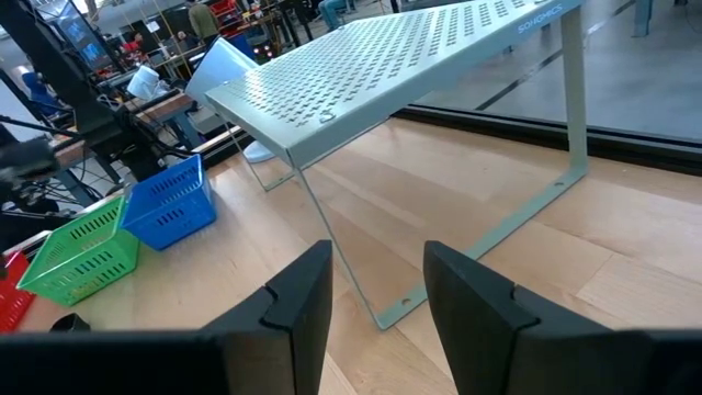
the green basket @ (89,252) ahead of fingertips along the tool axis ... 26.8 cm
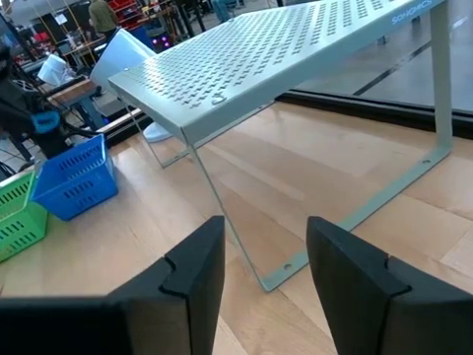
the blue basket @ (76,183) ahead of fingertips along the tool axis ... 32.1 cm
